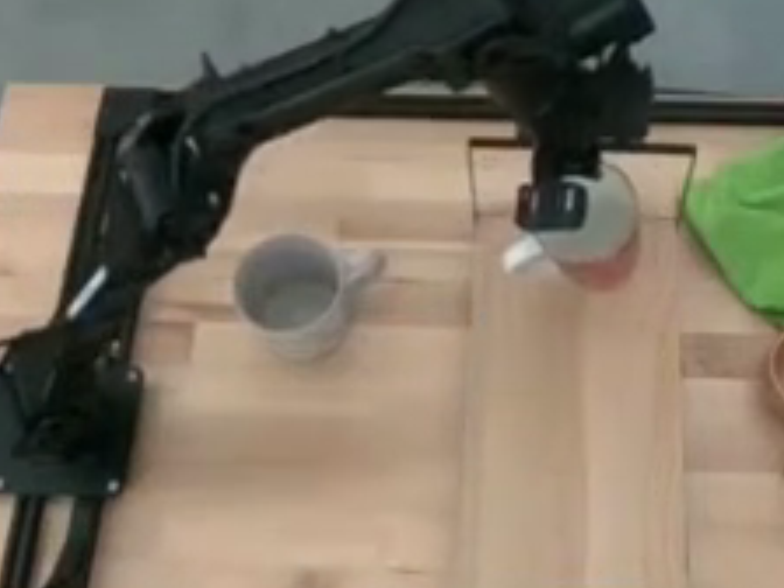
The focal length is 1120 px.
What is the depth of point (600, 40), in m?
0.795
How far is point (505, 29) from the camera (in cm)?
74.1
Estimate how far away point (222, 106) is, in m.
0.728
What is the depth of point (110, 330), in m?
0.879
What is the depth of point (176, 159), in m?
0.782
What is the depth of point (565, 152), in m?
0.901
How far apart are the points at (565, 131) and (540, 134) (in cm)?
1.9
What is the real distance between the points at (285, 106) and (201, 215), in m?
0.098
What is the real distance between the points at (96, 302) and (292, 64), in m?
0.256
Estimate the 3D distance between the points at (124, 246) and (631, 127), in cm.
38.0
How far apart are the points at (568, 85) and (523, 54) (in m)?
0.098
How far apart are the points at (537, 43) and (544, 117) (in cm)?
10.0
